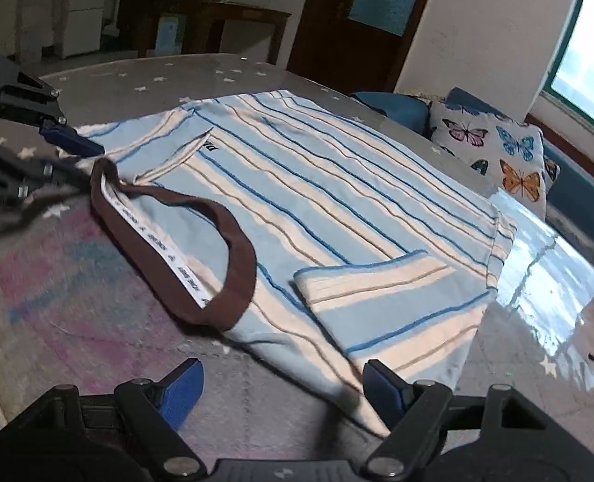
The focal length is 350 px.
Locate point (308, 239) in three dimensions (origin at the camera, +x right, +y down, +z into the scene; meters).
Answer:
(0.009, -0.001, 0.268)

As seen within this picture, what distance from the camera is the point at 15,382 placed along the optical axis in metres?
0.123

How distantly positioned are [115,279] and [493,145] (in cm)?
160.3

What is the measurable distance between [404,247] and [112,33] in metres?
4.953

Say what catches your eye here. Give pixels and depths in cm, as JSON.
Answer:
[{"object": "butterfly cushion", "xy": [494, 145], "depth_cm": 135.7}, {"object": "shirt", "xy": [330, 201], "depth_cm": 32.4}]

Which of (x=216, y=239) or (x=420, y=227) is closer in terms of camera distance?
(x=216, y=239)

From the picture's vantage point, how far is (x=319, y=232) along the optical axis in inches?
11.04

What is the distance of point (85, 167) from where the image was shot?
0.249 metres

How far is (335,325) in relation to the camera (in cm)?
19.9

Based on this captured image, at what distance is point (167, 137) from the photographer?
0.320 m

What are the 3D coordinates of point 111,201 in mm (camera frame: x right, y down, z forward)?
(-134, -32, 227)

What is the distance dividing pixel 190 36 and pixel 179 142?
129.75 inches

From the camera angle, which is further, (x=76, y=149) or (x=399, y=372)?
(x=76, y=149)

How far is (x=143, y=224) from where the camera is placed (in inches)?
8.92

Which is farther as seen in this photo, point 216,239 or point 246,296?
point 216,239

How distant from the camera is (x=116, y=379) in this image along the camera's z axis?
14.6 centimetres

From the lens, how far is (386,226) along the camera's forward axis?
0.319 m

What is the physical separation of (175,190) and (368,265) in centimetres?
16.4
